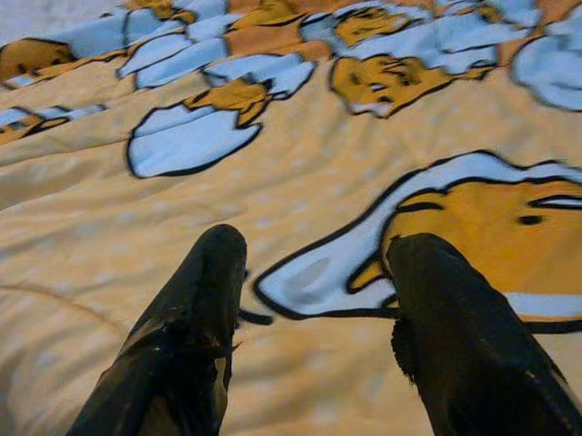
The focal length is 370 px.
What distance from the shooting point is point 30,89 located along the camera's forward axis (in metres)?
0.469

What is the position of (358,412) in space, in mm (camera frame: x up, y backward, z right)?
(-87, -160, 30)

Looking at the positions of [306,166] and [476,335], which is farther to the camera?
[306,166]

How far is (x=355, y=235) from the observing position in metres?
0.228

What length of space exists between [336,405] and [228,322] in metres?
0.110

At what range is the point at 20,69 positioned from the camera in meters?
0.502

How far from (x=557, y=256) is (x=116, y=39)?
2.058ft

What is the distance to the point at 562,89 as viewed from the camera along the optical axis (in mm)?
319

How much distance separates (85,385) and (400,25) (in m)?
0.520

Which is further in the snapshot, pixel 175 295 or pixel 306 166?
pixel 306 166

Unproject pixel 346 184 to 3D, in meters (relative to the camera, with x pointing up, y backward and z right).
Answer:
(0.021, -0.263, 0.040)

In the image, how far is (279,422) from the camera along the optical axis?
0.516 ft

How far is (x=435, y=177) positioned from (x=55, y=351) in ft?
0.823

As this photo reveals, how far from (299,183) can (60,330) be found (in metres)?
0.173

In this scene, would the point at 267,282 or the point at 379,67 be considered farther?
the point at 379,67

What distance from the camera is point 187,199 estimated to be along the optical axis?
0.274 metres

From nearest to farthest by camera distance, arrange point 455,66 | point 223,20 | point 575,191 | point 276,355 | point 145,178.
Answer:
point 276,355, point 575,191, point 145,178, point 455,66, point 223,20

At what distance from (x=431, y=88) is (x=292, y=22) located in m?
0.277

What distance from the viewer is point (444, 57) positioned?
0.394 m

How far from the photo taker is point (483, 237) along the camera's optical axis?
212mm

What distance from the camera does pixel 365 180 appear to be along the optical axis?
26.3 cm

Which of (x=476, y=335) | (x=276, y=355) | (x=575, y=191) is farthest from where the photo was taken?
(x=575, y=191)

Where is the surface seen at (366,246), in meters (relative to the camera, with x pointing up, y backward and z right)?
(-0.019, -0.220, 0.045)
